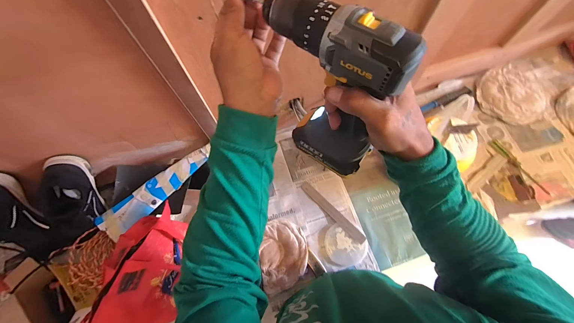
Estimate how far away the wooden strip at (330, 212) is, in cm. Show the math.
Edges: (303, 182), (363, 241)
True span parallel to the image plane ≈ 25.2 cm
Span in the image = √((363 - 303)² + (241 - 182)²) = 84 px
Focal length ≈ 250 px
Distance = focal length × true span / span in the image = 250 × 25.2 / 84 = 75.0 cm
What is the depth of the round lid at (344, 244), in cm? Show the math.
Edges: (325, 234), (365, 256)
True span parallel to the image plane ≈ 12.9 cm
Span in the image = √((365 - 325)² + (256 - 234)²) = 46 px
Distance = focal length × true span / span in the image = 250 × 12.9 / 46 = 70.1 cm
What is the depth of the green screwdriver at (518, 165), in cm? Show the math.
Edges: (490, 141), (550, 195)
True span parallel to the image plane ≈ 24.5 cm
Span in the image = √((550 - 490)² + (195 - 141)²) = 81 px
Distance = focal length × true span / span in the image = 250 × 24.5 / 81 = 75.6 cm
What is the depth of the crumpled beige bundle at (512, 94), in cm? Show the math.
Edges: (475, 96), (550, 96)
True span parallel to the image plane ≈ 24.7 cm
Span in the image = 550 - 475 = 75 px
Distance = focal length × true span / span in the image = 250 × 24.7 / 75 = 82.3 cm
